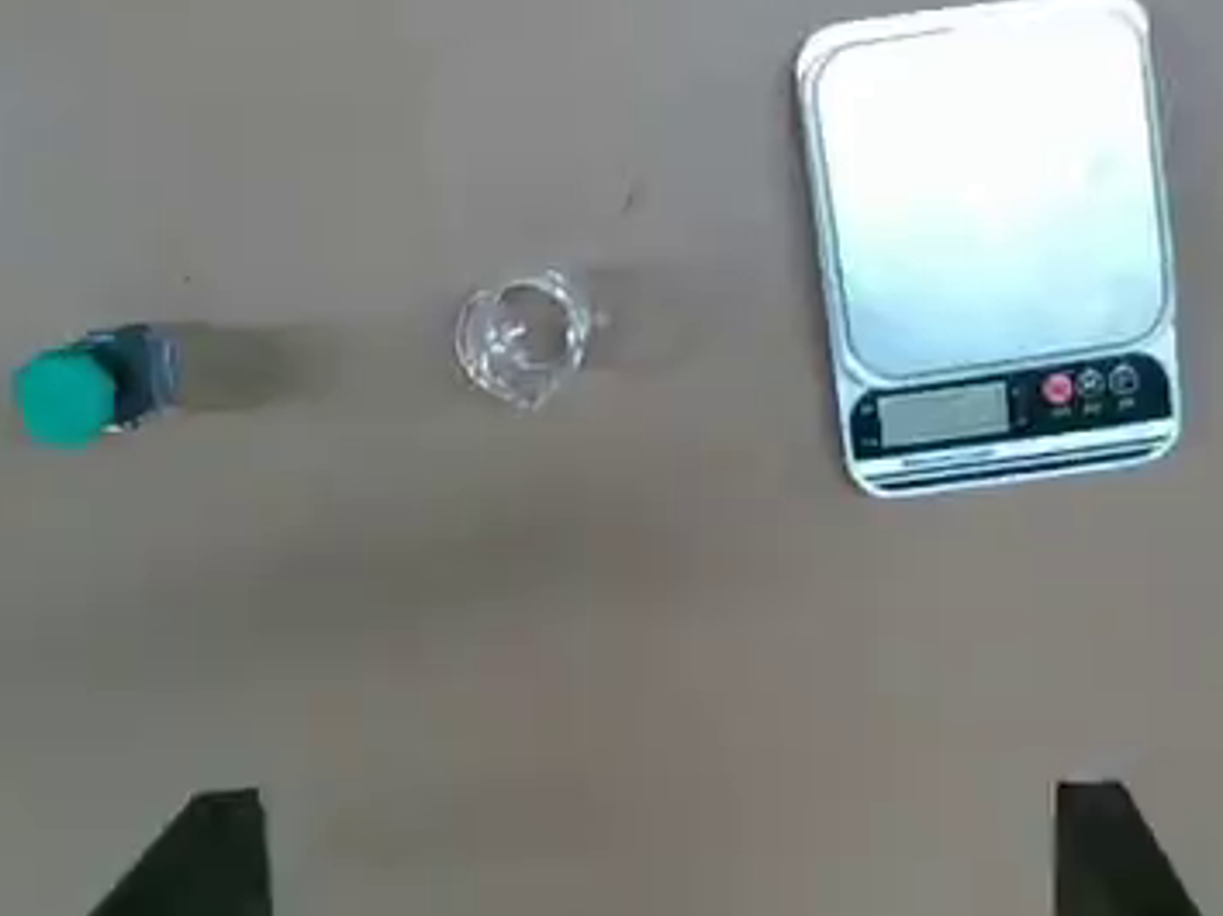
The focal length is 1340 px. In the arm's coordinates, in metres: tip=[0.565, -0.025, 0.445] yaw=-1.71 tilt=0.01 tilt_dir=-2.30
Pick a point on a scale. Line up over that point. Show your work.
Scale: at (975, 136)
Spot straight below the gripper: (720, 326)
Gap right in the image ≈ 0.106 m
Gap up in the image ≈ 0.081 m
Image right, in the arm's axes = (cos(yaw), sin(yaw)) = (cos(-1.71), sin(-1.71)) = (-0.139, -0.990)
Image up, in the arm's axes = (-sin(yaw), cos(yaw)) = (0.990, -0.139)
Move = gap right · image right + gap up · image up = 0.106 · (-0.139, -0.990) + 0.081 · (0.990, -0.139) = (0.065, -0.116) m
New position = tip + move = (0.565, -0.025) + (0.065, -0.116) = (0.630, -0.141) m
Distance to move = √(0.065² + (-0.116)²) = 0.133 m
Already lined up (within 0.02 m)? 0.133 ≥ 0.02, so no
